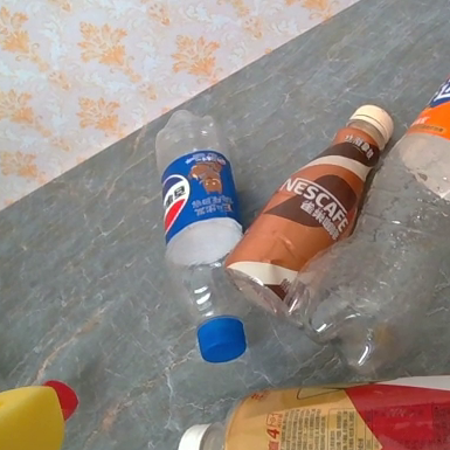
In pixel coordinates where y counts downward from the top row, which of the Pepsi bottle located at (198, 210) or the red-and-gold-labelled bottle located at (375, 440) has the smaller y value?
the Pepsi bottle
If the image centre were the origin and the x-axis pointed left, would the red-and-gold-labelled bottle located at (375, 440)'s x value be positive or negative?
negative
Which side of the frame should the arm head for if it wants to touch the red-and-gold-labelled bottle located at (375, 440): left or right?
right
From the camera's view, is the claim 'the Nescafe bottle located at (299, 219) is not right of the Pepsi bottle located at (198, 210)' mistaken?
yes
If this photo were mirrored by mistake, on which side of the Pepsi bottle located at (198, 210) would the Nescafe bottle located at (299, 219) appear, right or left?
left
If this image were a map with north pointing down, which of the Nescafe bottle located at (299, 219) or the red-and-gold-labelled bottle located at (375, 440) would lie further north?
the red-and-gold-labelled bottle
